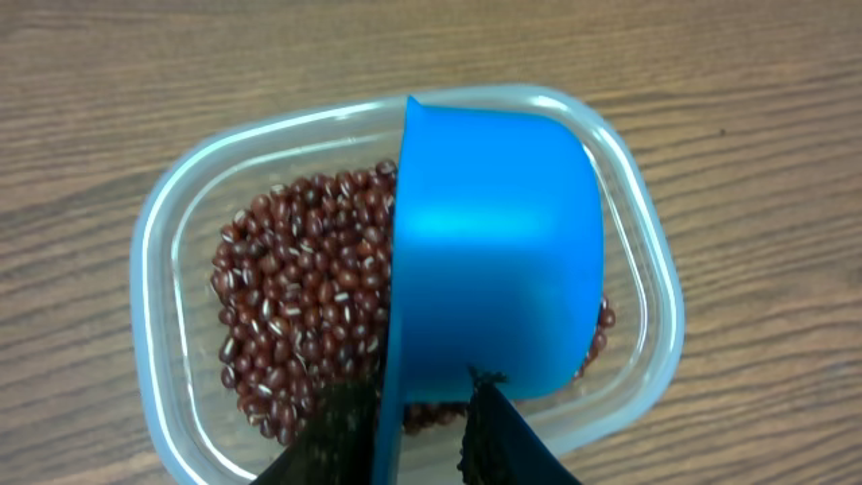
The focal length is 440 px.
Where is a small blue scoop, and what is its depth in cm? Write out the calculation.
Position in the image: (499, 257)
Opposite edges: (392, 290), (599, 306)
Size in pixels = √((599 - 392)² + (306 - 290)²) = 208 px
Real size ≈ 4.7 cm
Distance from the camera = focal length · real size / size in pixels = 440 · 4.7 / 208 = 9.9 cm
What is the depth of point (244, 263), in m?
0.15
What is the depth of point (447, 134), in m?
0.10
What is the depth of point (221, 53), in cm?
21.6
